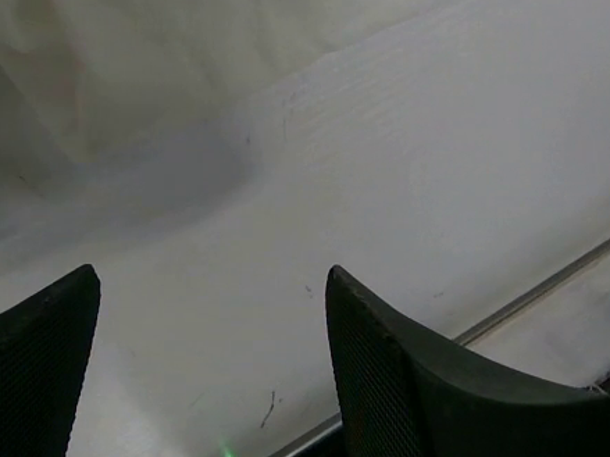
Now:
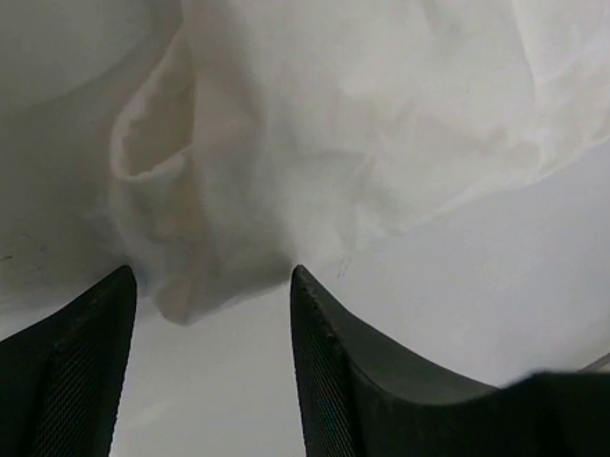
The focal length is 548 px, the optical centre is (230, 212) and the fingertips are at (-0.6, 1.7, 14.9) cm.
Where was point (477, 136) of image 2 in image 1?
out of view
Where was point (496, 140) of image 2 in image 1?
out of view
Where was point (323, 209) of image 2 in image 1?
[222, 7]
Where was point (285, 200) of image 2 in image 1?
out of view
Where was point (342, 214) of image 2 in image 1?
[250, 16]
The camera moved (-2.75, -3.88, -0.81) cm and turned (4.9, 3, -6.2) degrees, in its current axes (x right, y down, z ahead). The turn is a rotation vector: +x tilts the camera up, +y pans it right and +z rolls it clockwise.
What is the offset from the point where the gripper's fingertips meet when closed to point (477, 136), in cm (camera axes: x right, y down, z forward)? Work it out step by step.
Match in image 1: out of view, so can't triangulate
Depth ≈ 15.9 cm
Right of the camera = (x - centre x) * depth / focal length = (477 - 230) * 15.9 / 548 = 7.2 cm
Down from the camera = (y - centre y) * depth / focal length = (136 - 212) * 15.9 / 548 = -2.2 cm
Offset = (right, down, depth) - fingertips = (7.2, -2.2, 15.9) - (-0.6, 1.7, 14.9) = (7.8, -3.9, 1.0) cm
Between the fingers? no
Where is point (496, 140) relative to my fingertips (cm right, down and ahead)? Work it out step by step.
Match in image 1: out of view, so can't triangulate
Depth ≈ 16.3 cm
Right of the camera = (x - centre x) * depth / focal length = (496 - 230) * 16.3 / 548 = 7.9 cm
Down from the camera = (y - centre y) * depth / focal length = (140 - 212) * 16.3 / 548 = -2.1 cm
Offset = (right, down, depth) - fingertips = (7.9, -2.1, 16.3) - (-0.6, 1.7, 14.9) = (8.5, -3.8, 1.4) cm
Between the fingers? no
